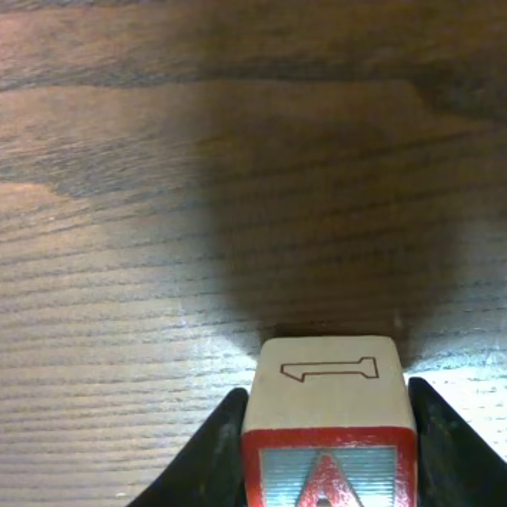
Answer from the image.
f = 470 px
(1) Give me the fingertip distance to the cube. Roughly is fine.
Solution: 2 centimetres
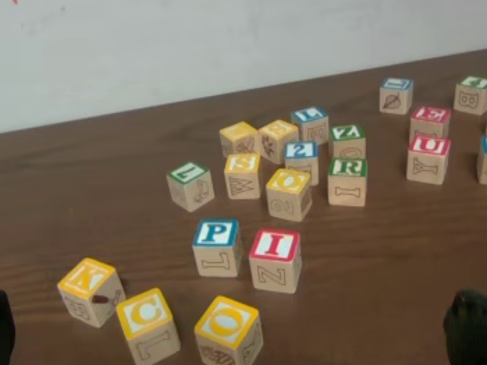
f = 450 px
(2) Give me the fingertip distance to the yellow block located at (142, 311). Roughly is fine.
Solution: 20 centimetres
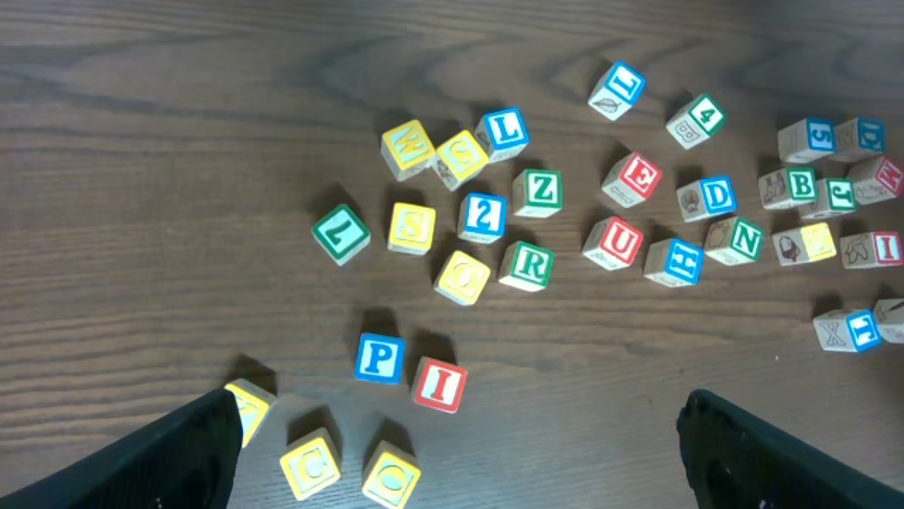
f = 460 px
(3) Give me the fingertip distance to the blue block located at (382, 348). Roughly is fine.
Solution: 22 centimetres
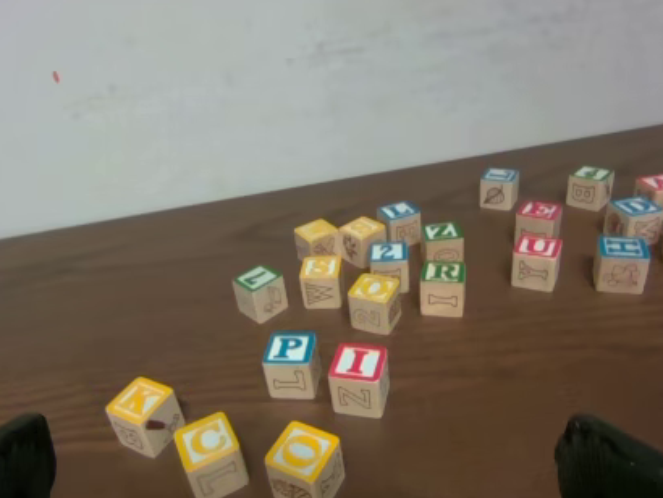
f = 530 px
(4) Give me the fingertip distance to the cube located at (304, 455). Roughly is fine.
Solution: 18 centimetres
